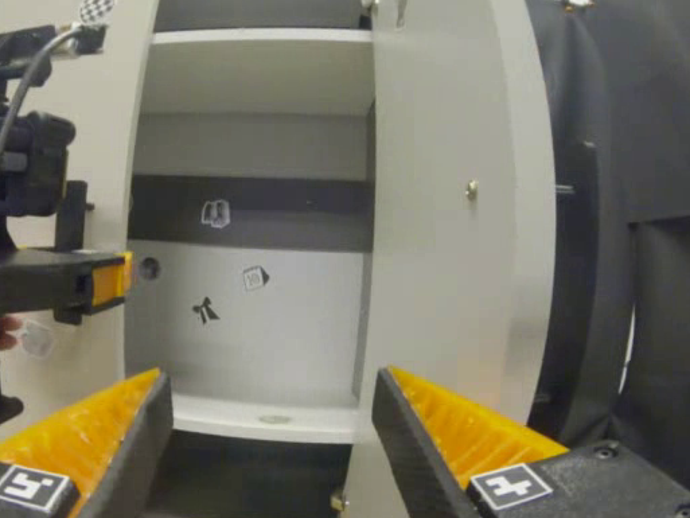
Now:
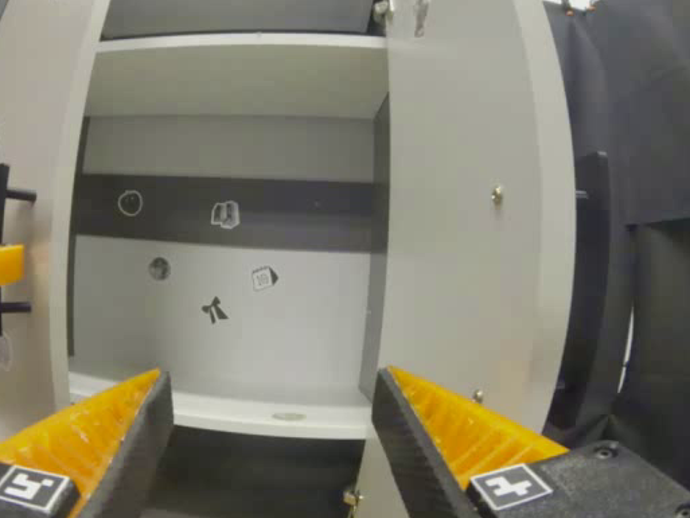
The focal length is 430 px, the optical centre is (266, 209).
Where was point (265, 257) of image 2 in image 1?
[256, 257]
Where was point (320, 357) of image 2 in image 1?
[310, 358]
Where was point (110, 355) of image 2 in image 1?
hidden
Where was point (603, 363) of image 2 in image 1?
[596, 363]
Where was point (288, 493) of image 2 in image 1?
[279, 494]
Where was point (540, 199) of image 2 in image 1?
[514, 196]
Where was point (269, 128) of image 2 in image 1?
[259, 126]
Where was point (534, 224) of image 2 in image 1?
[508, 222]
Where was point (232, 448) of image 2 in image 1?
[222, 449]
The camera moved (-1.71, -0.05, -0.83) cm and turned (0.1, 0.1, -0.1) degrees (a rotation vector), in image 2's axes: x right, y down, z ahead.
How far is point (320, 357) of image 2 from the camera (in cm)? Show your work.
Same point in image 1: (310, 358)
Lens distortion: too large to triangulate
Estimated depth ≈ 67.3 cm
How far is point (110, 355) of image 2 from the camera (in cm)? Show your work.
Same point in image 1: hidden, so can't triangulate
Estimated depth ≈ 71.7 cm
